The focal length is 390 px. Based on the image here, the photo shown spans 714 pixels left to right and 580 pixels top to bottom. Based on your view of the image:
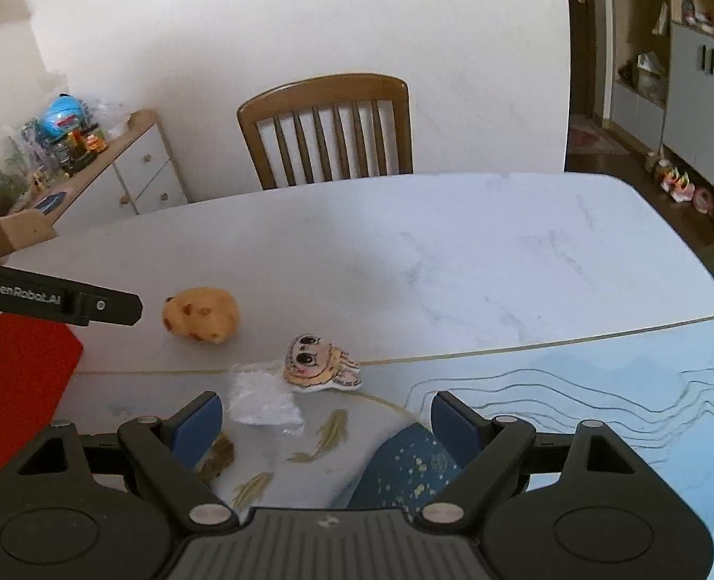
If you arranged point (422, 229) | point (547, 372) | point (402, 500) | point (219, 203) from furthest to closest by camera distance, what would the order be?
point (219, 203) → point (422, 229) → point (547, 372) → point (402, 500)

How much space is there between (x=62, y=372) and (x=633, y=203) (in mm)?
687

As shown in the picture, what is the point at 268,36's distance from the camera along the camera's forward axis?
0.909 m

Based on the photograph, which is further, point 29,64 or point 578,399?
point 29,64

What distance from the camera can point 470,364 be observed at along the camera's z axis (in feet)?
0.941

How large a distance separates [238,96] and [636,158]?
2352mm

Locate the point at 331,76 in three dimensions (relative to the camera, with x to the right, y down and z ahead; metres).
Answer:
(-0.056, -0.540, 0.900)

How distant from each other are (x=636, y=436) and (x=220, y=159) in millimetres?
1246

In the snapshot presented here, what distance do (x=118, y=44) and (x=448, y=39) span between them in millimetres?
962

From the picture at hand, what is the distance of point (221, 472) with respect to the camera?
0.245 m

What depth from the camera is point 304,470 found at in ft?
0.792

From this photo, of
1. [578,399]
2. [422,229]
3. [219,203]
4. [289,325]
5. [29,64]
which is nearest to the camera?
[578,399]

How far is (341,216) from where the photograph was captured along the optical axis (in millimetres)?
453

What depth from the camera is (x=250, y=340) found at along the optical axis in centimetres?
33.4

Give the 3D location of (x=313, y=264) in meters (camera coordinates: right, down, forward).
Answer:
(-0.043, -0.026, 0.400)

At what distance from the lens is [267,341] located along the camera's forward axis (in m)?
0.332

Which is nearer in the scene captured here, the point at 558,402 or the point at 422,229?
the point at 558,402

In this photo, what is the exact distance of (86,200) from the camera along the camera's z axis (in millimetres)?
716

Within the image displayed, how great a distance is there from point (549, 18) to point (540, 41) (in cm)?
8.3

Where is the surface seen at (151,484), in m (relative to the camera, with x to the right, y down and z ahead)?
(-0.038, 0.037, 0.061)

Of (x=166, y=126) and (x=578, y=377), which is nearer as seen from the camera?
(x=578, y=377)

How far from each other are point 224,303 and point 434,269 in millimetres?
191

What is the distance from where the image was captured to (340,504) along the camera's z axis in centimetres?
22.2
